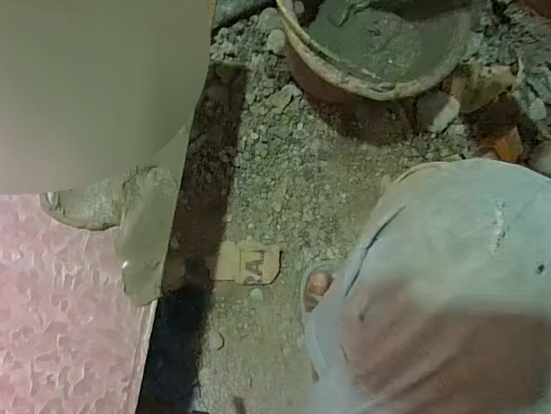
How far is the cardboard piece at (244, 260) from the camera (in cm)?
58.5
